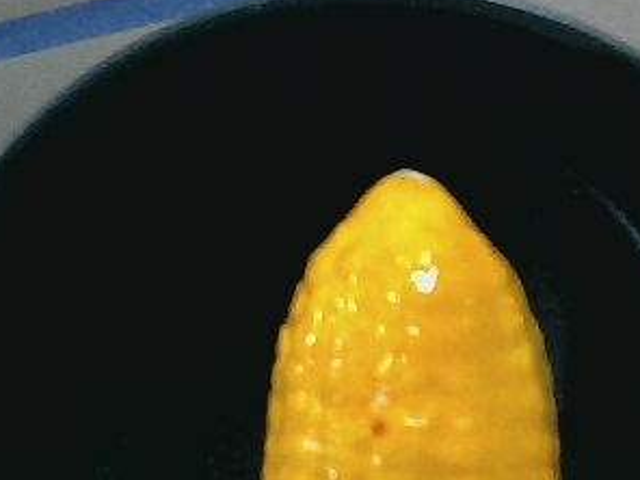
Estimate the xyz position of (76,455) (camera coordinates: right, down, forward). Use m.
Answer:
(-0.060, 0.053, 0.248)

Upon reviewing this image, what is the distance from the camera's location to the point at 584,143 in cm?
23.3

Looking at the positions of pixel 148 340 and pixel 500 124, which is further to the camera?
pixel 148 340

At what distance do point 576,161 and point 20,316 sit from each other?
0.444ft

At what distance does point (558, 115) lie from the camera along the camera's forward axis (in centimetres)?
22.5

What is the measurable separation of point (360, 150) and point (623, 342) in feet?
0.265

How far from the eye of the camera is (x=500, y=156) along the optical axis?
9.70 inches

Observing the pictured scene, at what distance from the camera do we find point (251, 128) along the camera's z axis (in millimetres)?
236

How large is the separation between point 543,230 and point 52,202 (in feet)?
0.388

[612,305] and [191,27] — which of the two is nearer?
[191,27]

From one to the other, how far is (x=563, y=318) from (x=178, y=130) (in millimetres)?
105

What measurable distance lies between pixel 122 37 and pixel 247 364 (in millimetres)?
92

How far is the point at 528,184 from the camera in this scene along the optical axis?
248 mm

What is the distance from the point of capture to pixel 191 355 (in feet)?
0.849

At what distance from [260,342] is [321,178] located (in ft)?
0.148

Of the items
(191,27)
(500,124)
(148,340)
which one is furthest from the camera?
(148,340)

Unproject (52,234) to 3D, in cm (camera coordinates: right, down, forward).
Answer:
(-6.0, -0.1, 22.5)

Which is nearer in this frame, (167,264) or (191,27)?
(191,27)

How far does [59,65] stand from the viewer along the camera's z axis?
0.267m

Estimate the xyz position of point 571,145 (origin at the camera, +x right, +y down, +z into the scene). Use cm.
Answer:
(5.9, -2.2, 23.6)

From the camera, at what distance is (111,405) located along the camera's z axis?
25.5 cm

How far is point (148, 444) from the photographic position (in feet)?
0.848

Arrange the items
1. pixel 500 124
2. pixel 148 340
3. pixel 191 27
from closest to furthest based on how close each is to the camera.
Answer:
pixel 191 27, pixel 500 124, pixel 148 340
